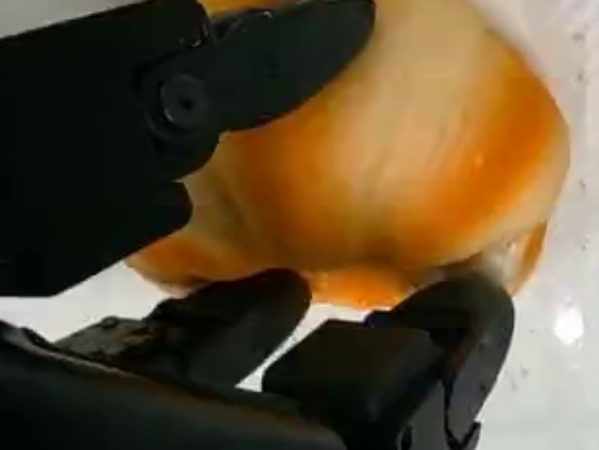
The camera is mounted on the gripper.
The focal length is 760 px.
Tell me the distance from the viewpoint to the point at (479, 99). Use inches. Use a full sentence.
The camera sees the point at (479, 99) at a depth of 6.2 in.
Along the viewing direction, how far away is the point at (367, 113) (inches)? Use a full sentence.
In camera coordinates, the point at (367, 113) has a depth of 6.1 in.
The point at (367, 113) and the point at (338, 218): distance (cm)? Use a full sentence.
distance from the point at (367, 113) to the point at (338, 218) is roughly 2.3 cm
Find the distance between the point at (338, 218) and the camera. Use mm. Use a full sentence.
Along the camera's viewing axis, the point at (338, 218) is 163 mm out.
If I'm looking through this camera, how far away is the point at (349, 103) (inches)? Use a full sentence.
From where the picture was taken, the point at (349, 103) is about 6.1 in away.
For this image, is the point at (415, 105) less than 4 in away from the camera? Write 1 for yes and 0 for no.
0
